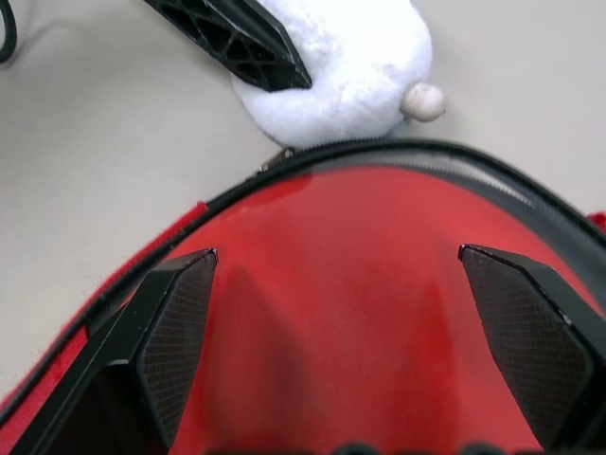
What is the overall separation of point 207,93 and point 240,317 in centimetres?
13.1

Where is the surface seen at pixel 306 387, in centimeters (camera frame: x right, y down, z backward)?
(0.2, 4.2, -9.8)

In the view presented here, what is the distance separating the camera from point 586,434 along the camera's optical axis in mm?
60

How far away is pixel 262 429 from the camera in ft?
0.296

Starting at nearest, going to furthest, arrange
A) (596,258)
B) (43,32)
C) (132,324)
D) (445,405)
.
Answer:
(132,324) → (445,405) → (596,258) → (43,32)

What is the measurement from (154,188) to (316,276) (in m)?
0.090

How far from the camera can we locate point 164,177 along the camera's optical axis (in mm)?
164

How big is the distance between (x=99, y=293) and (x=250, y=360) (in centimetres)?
6.3

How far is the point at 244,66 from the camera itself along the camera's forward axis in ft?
0.518

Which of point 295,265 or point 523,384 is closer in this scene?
point 523,384

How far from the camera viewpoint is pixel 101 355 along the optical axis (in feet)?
0.192

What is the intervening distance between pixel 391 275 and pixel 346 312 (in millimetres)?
18

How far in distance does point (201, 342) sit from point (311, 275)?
3.7cm

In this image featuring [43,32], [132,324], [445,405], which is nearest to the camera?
[132,324]

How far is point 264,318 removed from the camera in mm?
105

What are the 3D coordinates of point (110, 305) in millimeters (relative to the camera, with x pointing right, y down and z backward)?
(-63, 26, -124)

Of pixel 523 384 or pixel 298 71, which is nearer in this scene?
pixel 523 384

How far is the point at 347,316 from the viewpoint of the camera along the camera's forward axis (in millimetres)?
107

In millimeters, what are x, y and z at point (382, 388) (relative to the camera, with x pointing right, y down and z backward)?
(22, 42, -98)

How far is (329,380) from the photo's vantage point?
10.0cm

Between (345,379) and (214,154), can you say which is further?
(214,154)

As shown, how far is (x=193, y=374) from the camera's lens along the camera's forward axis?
0.083 metres

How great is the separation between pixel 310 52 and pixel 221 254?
91 millimetres
